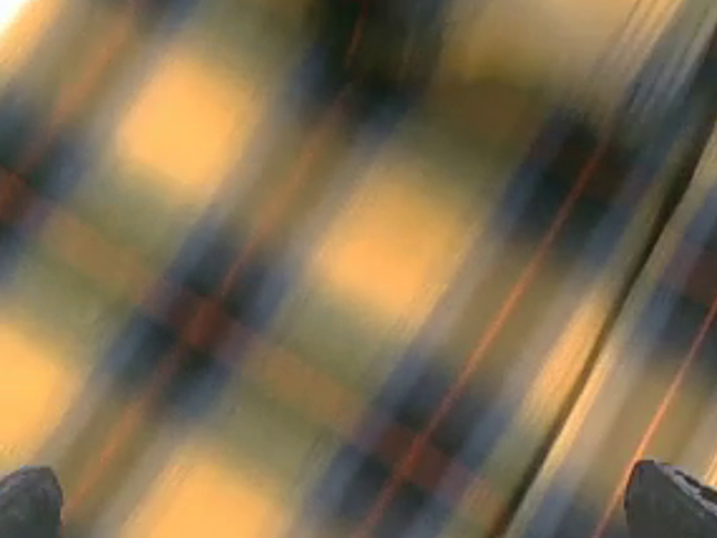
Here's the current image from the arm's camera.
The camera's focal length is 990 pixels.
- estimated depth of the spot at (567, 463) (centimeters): 36.2
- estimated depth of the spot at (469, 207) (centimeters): 39.7
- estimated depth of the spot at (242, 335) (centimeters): 39.1
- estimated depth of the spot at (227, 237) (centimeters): 40.2
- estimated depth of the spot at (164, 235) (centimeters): 40.5
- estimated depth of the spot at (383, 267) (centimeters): 39.3
